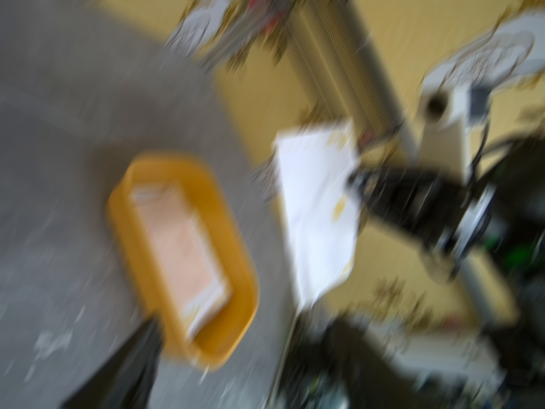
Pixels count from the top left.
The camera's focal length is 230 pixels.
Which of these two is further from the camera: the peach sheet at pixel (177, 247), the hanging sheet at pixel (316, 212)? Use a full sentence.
Depth comparison of the peach sheet at pixel (177, 247) and the hanging sheet at pixel (316, 212): the farther is the peach sheet.

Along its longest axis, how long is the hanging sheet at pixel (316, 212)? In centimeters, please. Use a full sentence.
Measured end to end, the hanging sheet at pixel (316, 212) is approximately 13.6 cm.

